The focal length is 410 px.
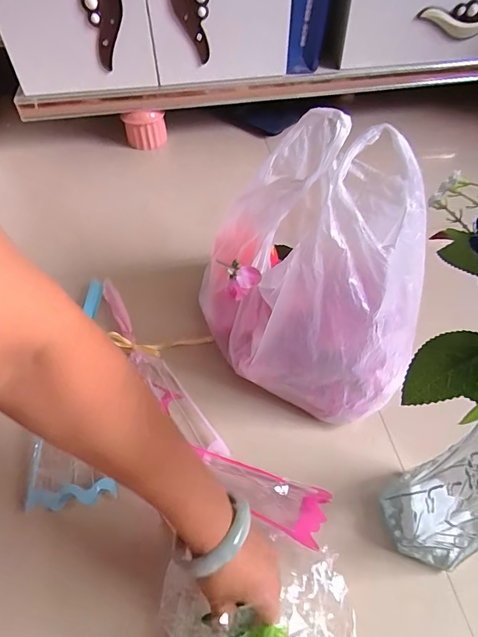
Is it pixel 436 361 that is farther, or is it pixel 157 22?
pixel 157 22

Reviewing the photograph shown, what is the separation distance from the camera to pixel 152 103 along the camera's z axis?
0.848 meters

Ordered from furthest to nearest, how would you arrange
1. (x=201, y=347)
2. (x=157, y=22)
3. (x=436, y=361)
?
(x=157, y=22) > (x=201, y=347) > (x=436, y=361)

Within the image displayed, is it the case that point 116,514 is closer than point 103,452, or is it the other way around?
point 103,452

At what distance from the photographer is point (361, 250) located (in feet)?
1.233

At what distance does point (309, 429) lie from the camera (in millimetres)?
514

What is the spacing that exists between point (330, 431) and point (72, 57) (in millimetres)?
795

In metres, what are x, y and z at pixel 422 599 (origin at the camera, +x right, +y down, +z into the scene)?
(0.183, 0.280, 0.410)

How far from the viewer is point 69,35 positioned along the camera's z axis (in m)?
0.742

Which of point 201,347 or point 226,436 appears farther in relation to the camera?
point 201,347

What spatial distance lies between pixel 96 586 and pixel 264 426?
24.6 centimetres

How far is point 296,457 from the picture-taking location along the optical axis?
48.5 cm

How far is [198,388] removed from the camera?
558 millimetres

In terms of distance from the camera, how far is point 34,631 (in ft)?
1.333

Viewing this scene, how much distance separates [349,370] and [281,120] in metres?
0.680

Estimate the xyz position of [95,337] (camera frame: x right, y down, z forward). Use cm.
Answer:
(-9.5, 1.2, 27.5)

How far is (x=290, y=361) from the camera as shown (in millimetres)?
448

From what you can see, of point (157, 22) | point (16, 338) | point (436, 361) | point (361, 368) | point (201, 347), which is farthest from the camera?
point (157, 22)

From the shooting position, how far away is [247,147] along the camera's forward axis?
3.159ft

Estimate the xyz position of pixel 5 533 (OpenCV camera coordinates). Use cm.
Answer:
(-25.8, 23.7, 45.5)

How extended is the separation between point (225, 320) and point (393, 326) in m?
0.213

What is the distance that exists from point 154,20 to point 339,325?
66.7 centimetres

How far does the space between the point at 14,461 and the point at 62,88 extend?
0.694 metres
